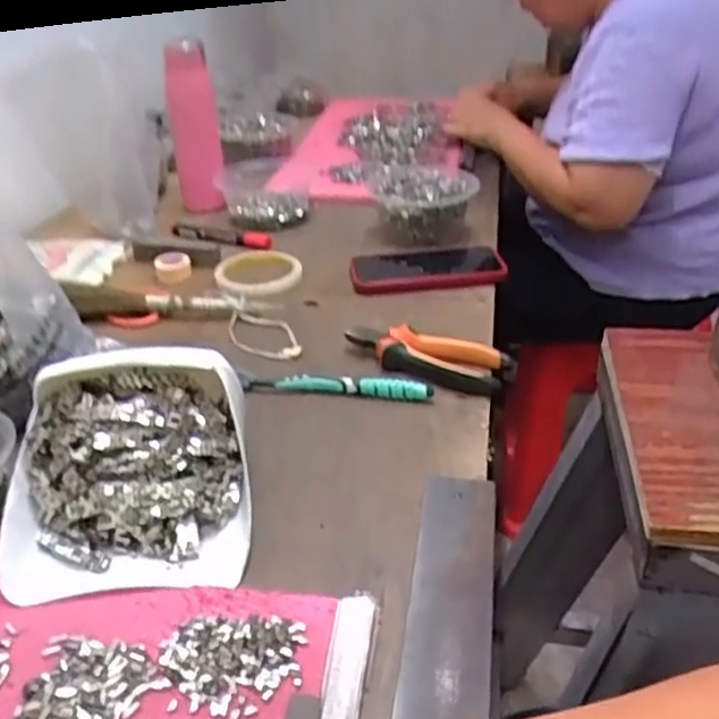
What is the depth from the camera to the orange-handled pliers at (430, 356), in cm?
67.2
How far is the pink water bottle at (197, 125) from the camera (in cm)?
98.8
